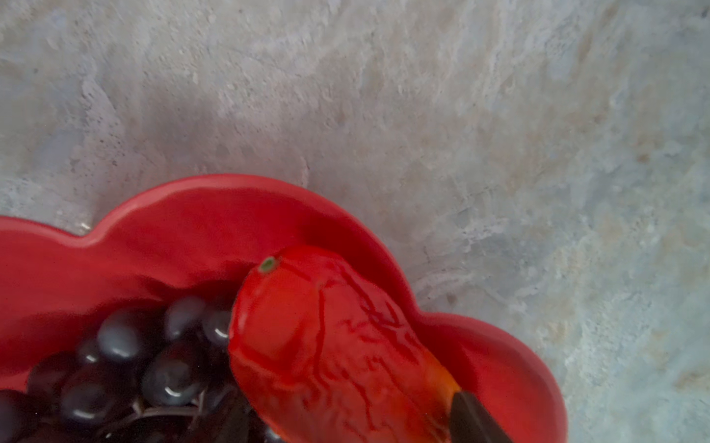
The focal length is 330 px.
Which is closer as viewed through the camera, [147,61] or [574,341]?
[147,61]

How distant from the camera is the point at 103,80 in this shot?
0.379 ft

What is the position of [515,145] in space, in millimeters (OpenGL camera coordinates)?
(63, 28, -132)

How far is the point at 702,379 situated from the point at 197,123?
26.5 centimetres

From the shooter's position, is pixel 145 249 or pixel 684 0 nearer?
pixel 145 249

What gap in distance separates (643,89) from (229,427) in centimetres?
17.7

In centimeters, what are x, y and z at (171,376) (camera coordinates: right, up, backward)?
(-5.8, -4.6, -10.3)

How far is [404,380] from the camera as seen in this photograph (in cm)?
8.2

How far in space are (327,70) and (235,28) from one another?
0.111 feet

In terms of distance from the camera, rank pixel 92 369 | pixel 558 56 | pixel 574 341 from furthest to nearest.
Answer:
pixel 574 341
pixel 558 56
pixel 92 369

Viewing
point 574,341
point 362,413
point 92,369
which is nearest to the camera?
point 362,413

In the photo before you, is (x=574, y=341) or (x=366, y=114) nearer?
(x=366, y=114)

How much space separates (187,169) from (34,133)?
0.055m

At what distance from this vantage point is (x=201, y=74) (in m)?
0.117

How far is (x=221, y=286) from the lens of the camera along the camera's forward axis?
0.401ft

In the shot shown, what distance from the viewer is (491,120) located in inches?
5.08

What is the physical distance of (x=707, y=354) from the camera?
168mm

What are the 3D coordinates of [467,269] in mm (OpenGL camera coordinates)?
(49, -20, -146)

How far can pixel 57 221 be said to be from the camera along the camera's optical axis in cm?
12.8

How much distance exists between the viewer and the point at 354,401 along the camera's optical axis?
0.078 metres

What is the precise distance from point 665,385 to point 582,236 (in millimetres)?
97

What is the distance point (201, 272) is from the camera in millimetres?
115

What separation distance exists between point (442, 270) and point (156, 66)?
5.24 inches
